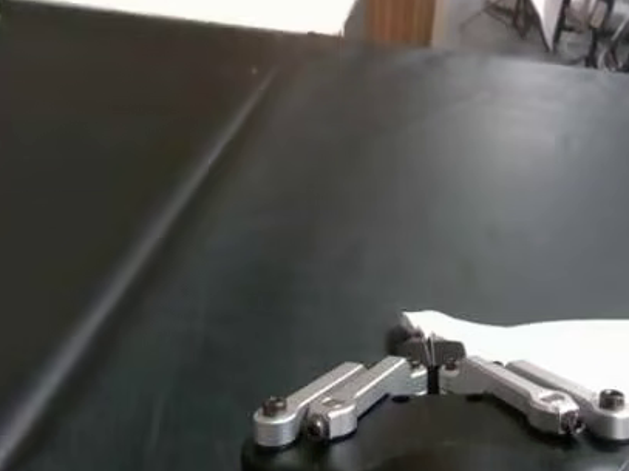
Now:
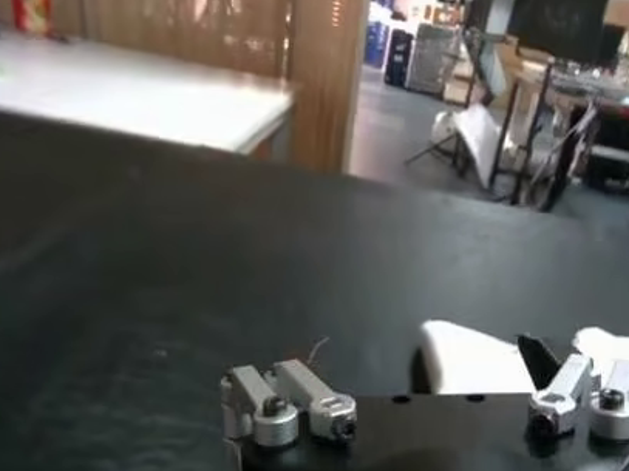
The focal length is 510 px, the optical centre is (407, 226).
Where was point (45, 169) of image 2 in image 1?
[155, 77]
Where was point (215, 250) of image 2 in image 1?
[384, 167]
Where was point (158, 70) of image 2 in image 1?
out of view
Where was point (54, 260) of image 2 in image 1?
[215, 195]
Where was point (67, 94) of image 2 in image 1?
out of view
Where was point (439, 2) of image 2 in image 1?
out of view
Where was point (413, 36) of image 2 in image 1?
out of view
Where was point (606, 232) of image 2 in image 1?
out of view
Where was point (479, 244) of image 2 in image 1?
out of view
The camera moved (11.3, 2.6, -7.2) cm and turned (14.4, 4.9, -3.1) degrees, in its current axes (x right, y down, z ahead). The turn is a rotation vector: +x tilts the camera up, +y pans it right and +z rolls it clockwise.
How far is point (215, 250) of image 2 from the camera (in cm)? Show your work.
In image 1: (384, 167)
Lens distortion: small
With the camera's turn undone = (384, 167) rotated by (-14.4, -4.9, 3.1) degrees = (339, 294)
Shift in x = 339 - 215 = 124 px
Pixels from centre = 339 - 407 = -68 px
Depth = (focal length · move right - pixels from centre · move ahead) / shift = (510 · 11.3 - (-68) · (-7.2)) / 124 = (5763 - 489.6) / 124 = 5273.4 / 124 = 42.5 cm
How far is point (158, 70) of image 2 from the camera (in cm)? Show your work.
In image 1: out of view, so can't triangulate
Depth ≈ 100.3 cm
